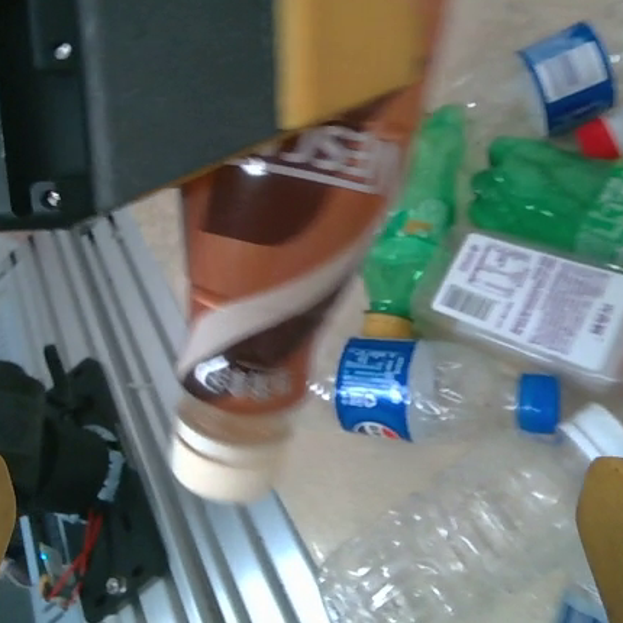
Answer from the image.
The left/right displacement of the blue label at (x=375, y=386) relative to the tool tip is four centimetres to the right.
The left/right displacement of the crumpled green bottle at (x=620, y=202) relative to the tool tip is seventeen centimetres to the right.
Only counting the approach direction, the blue label at (x=375, y=386) is forward of the fingertip plane by eighteen centimetres.
Depth-wise, along the approach, the crumpled green bottle at (x=620, y=202) lies in front of the fingers by twenty-two centimetres.
